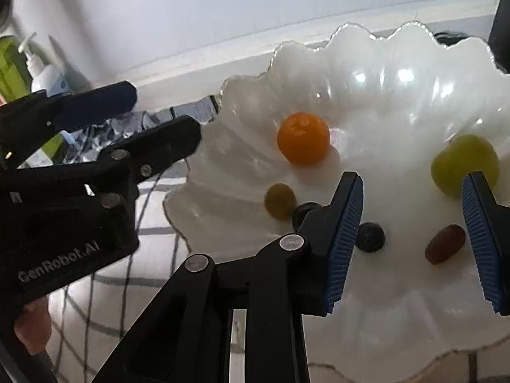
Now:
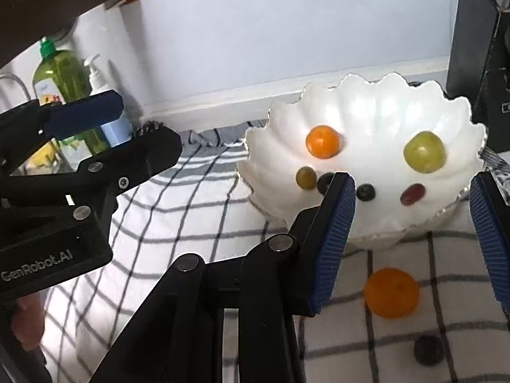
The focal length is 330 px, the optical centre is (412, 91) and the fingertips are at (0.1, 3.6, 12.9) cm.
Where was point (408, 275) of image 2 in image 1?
out of view
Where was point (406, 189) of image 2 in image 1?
[435, 236]
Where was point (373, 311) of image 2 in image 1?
out of view
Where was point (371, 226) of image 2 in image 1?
[378, 299]
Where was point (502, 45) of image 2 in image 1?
out of view
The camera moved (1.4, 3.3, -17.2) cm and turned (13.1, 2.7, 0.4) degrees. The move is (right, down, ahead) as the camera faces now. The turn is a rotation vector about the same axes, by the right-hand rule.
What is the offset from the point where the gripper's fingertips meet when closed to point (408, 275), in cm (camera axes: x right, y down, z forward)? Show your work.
Same point in image 1: out of view, so can't triangulate
Depth ≈ 24.9 cm
Right of the camera ≈ -0.3 cm
Down from the camera ≈ 15.6 cm
From the fingertips = (right, down, depth) - fingertips = (-0.3, 15.6, 24.9) - (0.1, 3.6, 12.9) = (-0.4, 12.0, 12.0) cm
If I closed now, would that point be between the fingertips? no
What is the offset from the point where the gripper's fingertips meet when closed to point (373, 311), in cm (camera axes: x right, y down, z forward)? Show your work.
Same point in image 1: out of view, so can't triangulate
Depth ≈ 23.1 cm
Right of the camera ≈ -3.3 cm
Down from the camera ≈ 18.5 cm
From the fingertips = (right, down, depth) - fingertips = (-3.3, 18.5, 23.1) - (0.1, 3.6, 12.9) = (-3.4, 14.9, 10.2) cm
If I closed now, would that point be between the fingertips? no
